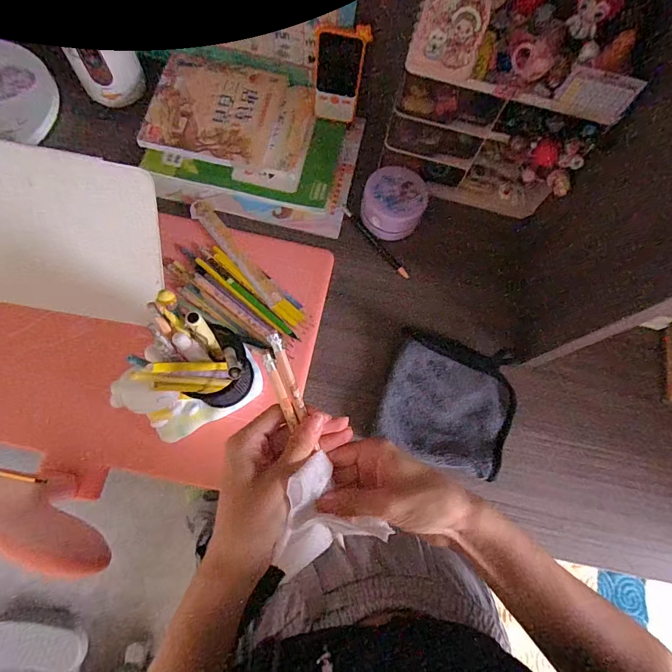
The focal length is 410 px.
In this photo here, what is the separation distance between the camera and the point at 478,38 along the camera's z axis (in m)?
0.399

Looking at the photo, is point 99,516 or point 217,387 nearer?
point 217,387

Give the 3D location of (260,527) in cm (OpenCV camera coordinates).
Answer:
(-4.6, 11.7, 25.0)

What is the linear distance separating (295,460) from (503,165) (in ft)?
1.461

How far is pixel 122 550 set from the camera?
1128 mm

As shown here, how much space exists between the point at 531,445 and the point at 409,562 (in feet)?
0.745

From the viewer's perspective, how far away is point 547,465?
497 millimetres

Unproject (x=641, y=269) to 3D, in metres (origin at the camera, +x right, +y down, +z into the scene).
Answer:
(0.310, -0.067, 0.414)

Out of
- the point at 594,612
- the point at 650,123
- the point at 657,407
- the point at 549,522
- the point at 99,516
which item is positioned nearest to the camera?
the point at 594,612

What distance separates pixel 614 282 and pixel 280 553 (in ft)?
1.390

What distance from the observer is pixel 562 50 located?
421 mm

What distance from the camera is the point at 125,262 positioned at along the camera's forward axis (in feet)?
1.503

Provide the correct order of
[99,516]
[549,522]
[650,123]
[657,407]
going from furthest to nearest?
1. [99,516]
2. [657,407]
3. [549,522]
4. [650,123]

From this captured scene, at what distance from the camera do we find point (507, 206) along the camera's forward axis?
0.588 m

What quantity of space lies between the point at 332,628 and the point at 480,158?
52.5 centimetres

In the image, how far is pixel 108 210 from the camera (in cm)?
42.8

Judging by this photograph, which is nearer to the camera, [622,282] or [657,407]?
[622,282]

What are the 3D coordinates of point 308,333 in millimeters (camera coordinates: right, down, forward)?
(-35, -3, 515)

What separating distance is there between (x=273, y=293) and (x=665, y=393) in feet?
1.730

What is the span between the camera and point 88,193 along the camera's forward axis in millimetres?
421

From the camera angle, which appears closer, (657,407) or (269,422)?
(269,422)

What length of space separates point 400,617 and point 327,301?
1.143 feet

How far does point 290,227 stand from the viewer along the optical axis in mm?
564
